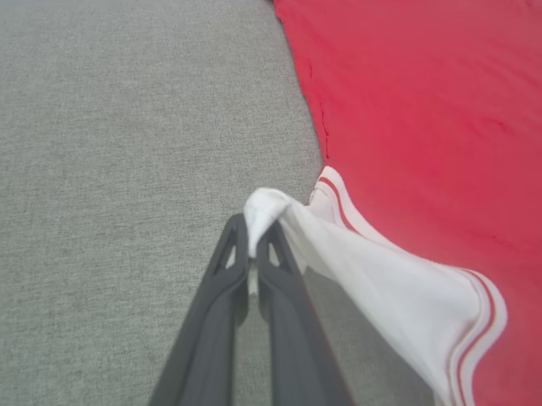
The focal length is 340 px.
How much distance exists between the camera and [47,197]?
186 millimetres

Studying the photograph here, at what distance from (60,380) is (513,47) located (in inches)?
17.16

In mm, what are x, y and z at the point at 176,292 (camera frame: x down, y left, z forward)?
(44, 46, 164)

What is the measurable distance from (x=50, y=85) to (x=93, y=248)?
146 mm

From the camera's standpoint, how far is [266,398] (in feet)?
0.487

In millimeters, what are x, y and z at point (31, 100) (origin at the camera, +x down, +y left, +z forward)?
(-73, 170, 229)

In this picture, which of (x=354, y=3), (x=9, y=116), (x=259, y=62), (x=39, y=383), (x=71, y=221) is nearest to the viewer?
(x=39, y=383)

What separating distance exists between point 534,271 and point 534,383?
5.9 cm

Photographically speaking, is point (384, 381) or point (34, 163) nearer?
point (384, 381)

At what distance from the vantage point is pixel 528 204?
20.8 cm

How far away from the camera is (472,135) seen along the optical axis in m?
0.239

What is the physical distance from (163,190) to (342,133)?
0.401 ft

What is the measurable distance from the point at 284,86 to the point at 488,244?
17.1 cm

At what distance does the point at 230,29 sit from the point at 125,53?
0.093 m

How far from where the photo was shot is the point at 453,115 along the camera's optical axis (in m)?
0.249

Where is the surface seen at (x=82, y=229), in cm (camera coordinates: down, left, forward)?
(1.5, 10.1, 17.7)

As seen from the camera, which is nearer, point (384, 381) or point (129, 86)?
point (384, 381)

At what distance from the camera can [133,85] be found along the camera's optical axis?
24.2 centimetres

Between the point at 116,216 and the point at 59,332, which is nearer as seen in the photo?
the point at 59,332

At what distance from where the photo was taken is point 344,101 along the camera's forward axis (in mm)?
246

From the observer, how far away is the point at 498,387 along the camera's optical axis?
150 mm

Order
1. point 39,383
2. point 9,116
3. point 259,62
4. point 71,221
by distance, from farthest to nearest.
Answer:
point 259,62 > point 9,116 > point 71,221 > point 39,383

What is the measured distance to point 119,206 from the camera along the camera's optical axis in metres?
0.186
